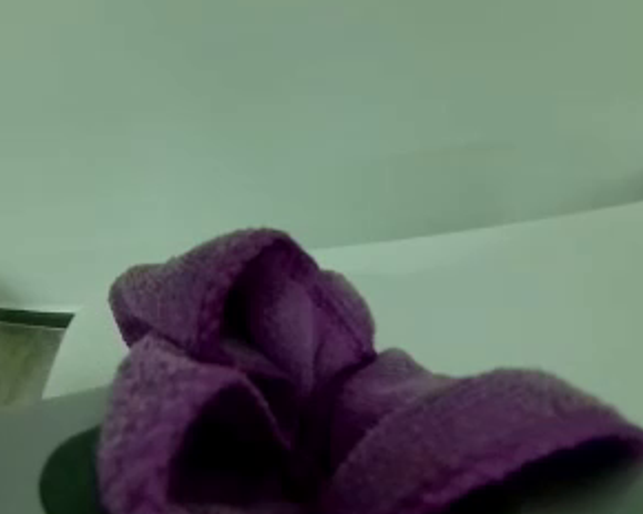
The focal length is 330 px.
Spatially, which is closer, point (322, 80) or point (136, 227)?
point (322, 80)

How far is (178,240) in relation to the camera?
1.604ft

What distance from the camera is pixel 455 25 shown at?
0.823 ft

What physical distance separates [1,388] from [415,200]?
1139 mm

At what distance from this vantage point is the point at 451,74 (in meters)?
0.289

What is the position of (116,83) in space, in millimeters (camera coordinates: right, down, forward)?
(-215, -180, 281)

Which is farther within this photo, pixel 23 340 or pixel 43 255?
pixel 23 340

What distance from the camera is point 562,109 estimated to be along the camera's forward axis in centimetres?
31.3

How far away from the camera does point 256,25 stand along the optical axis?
249 millimetres

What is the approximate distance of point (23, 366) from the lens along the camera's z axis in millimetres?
722

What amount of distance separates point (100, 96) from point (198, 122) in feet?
0.386

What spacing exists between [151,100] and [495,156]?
1.299 ft

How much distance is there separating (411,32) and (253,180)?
0.795 feet

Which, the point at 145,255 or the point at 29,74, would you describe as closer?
the point at 29,74

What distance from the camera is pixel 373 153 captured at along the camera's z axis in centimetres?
36.7

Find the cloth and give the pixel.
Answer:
[296, 402]

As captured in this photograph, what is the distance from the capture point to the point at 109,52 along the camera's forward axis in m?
0.254

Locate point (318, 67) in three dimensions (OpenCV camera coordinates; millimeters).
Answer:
(0, -178, 284)
